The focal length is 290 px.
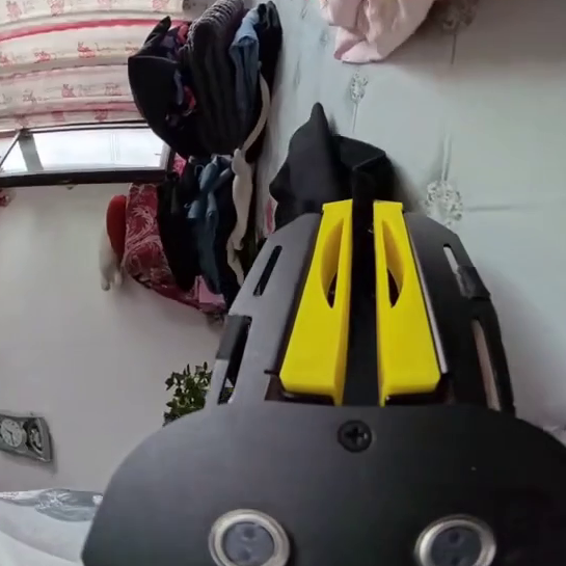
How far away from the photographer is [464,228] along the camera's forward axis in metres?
0.13

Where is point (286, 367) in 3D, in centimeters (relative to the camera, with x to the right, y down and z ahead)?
(0.0, 2.0, 7.1)

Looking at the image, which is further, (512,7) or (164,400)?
(164,400)

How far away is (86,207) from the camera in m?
2.07

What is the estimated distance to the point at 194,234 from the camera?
2.935ft

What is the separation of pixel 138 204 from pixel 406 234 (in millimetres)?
1962

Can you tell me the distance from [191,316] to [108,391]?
772mm

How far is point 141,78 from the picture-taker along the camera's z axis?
51.7 cm

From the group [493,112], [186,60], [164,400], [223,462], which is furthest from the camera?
[164,400]

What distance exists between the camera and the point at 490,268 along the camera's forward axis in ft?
0.38

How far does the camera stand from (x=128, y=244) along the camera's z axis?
1.68 m

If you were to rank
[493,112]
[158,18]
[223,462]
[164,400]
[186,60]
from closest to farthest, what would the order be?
[223,462], [493,112], [186,60], [158,18], [164,400]

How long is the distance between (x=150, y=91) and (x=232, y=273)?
62.0 centimetres

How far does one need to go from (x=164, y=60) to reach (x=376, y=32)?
0.58 m

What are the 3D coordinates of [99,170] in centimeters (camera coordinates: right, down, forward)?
(-124.1, -64.5, 166.2)

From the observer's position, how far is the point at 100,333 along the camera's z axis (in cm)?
185.0

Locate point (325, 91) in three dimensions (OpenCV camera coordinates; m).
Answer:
(0.041, -0.211, 0.278)

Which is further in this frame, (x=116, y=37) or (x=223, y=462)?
(x=116, y=37)

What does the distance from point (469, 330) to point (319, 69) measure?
353 mm

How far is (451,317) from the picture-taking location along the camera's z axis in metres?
0.07

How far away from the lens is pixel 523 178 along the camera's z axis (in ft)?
0.29

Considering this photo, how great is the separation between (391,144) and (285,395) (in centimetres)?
17.7

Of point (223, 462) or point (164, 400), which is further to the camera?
point (164, 400)
